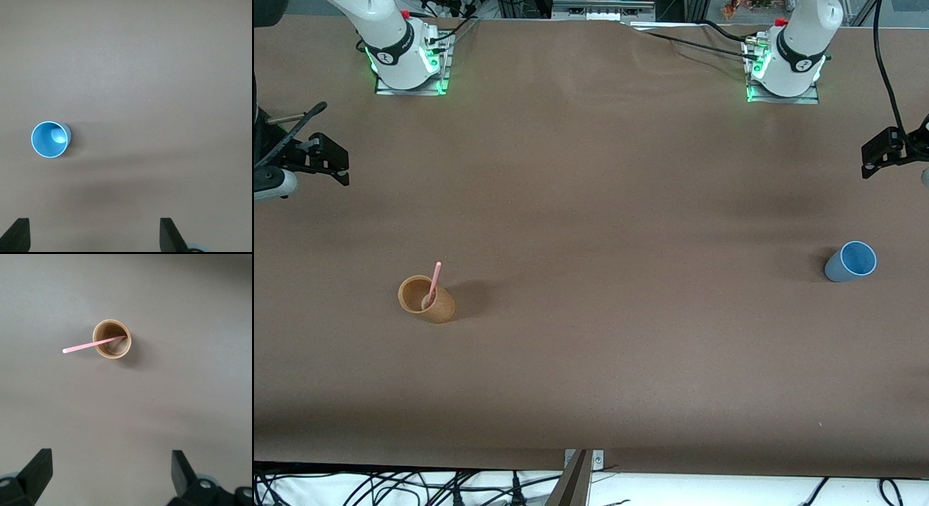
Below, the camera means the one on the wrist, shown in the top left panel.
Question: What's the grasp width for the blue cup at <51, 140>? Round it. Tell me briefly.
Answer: About 3 in, judging by the image.

